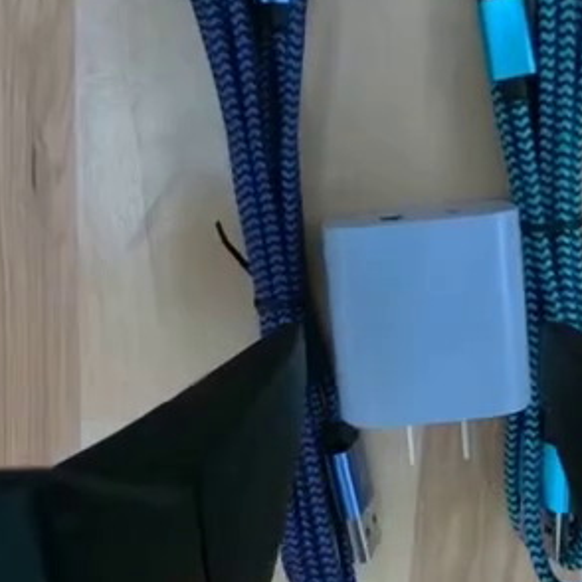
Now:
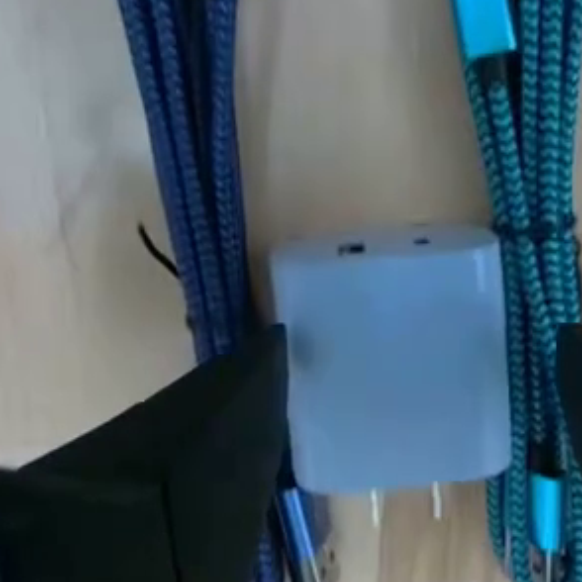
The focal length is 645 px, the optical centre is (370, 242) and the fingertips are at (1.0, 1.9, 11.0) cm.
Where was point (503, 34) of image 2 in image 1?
[525, 60]
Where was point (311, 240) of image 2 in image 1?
[358, 217]
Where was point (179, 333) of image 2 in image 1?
[248, 314]
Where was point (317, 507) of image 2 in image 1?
[362, 469]
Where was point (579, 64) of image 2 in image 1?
out of view
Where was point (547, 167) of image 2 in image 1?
[560, 173]
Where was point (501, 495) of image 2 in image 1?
[518, 460]
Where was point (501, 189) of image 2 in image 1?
[521, 191]
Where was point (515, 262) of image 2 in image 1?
[532, 254]
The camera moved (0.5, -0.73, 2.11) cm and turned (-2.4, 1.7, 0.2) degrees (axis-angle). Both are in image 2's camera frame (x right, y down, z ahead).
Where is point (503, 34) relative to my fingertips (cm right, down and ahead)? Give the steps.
Match in image 1: (525, 60)
Lens distortion: small
Corrected for the turn = (525, 60) rotated by (2.4, -1.7, -0.2) degrees = (506, 31)
Disparity in x = 506 − 503 = 3 px, too small to triangulate
Depth ≈ 11.4 cm
Right of the camera = (x − centre x) × depth / focal length = (503 − 370) × 11.4 / 645 = 2.4 cm
Down from the camera = (y − centre y) × depth / focal length = (34 − 242) × 11.4 / 645 = -3.7 cm
From the fingertips = (right, down, depth) − fingertips = (2.4, -3.7, 11.4) − (1.0, 1.9, 11.0) = (1.4, -5.6, 0.4) cm
Between the fingers? no
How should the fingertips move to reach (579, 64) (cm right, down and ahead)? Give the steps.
Match in image 1: out of view, so can't triangulate
Depth ≈ 11.8 cm
Right of the camera = (x − centre x) × depth / focal length = (579 − 370) × 11.8 / 645 = 3.8 cm
Down from the camera = (y − centre y) × depth / focal length = (64 − 242) × 11.8 / 645 = -3.3 cm
From the fingertips = (right, down, depth) − fingertips = (3.8, -3.3, 11.8) − (1.0, 1.9, 11.0) = (2.8, -5.2, 0.8) cm
Between the fingers? no
